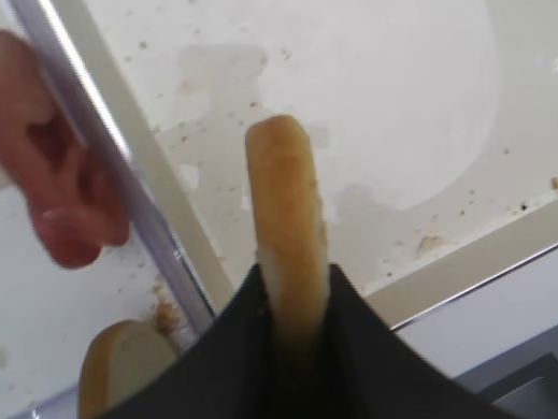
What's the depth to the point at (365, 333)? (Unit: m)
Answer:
About 0.086 metres from the camera.
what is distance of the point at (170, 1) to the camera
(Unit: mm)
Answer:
That's 228 millimetres.
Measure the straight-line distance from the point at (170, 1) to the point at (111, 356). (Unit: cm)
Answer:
Estimated: 14.9 centimetres.
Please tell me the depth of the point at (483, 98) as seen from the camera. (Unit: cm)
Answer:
Looks like 25.2 centimetres.
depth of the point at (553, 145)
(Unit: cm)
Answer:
Close to 26.3 centimetres.
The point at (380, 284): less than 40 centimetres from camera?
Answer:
yes
